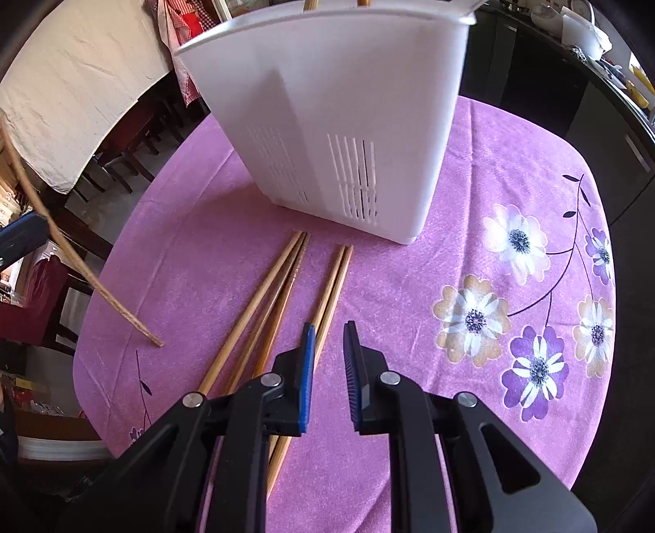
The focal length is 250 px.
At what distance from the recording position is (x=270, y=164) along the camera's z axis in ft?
0.516

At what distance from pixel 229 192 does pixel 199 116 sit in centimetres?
211.5

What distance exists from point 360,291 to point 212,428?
0.444ft

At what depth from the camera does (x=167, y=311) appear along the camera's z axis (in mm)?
202

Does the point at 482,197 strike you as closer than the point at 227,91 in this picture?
No

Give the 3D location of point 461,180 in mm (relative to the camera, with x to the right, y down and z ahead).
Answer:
(126, -84, 198)

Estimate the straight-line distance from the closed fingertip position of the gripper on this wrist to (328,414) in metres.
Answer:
0.062

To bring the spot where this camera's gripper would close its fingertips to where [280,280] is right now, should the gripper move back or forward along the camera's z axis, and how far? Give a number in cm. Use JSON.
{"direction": "forward", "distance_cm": 6.0}

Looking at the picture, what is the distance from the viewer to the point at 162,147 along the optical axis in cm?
166.4

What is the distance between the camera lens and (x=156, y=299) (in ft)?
0.687

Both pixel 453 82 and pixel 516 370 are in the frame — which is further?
pixel 516 370

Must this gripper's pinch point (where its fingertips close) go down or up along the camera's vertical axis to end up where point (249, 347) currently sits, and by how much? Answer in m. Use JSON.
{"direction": "down", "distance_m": 0.019}

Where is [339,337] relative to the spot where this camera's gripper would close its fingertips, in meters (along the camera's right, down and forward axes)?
(0.008, 0.009, 0.039)

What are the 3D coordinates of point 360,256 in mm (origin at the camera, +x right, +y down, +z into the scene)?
(26, -11, 188)

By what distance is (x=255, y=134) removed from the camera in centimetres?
13.1

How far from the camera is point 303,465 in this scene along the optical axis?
0.137 meters

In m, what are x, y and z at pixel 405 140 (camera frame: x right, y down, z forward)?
(0.034, -0.055, 0.092)

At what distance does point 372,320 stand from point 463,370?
74mm

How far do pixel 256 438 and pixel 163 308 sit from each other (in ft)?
0.670

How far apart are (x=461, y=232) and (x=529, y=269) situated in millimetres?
70

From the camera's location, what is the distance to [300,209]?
20.5 centimetres

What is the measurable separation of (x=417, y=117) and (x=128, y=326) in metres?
0.301

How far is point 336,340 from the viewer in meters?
0.168

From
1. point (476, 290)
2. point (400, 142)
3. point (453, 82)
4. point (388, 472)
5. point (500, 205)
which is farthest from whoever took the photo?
point (500, 205)

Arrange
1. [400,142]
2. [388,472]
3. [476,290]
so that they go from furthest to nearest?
1. [476,290]
2. [388,472]
3. [400,142]

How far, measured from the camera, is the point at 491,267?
165 mm

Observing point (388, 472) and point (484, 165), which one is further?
point (484, 165)
